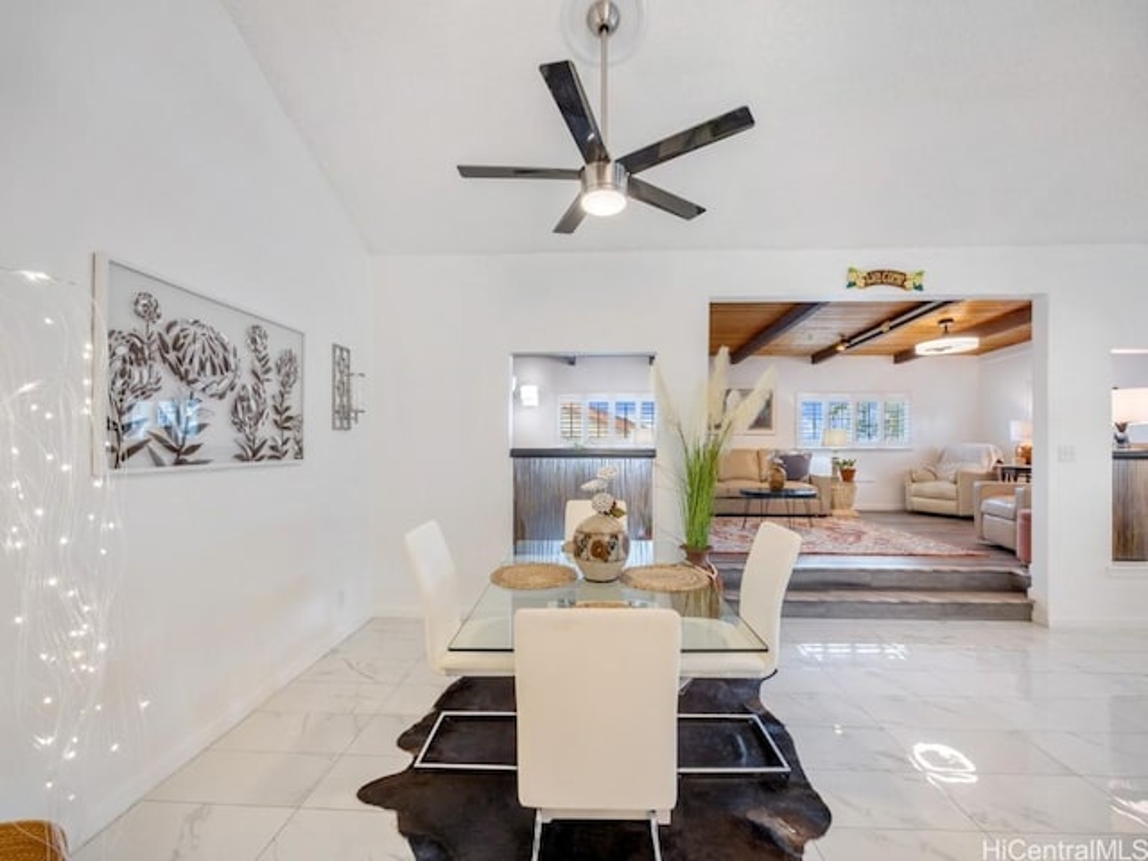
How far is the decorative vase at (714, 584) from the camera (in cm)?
204.3
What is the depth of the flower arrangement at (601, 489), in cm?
219.5
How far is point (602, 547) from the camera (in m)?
2.148
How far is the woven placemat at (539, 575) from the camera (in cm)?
226.8
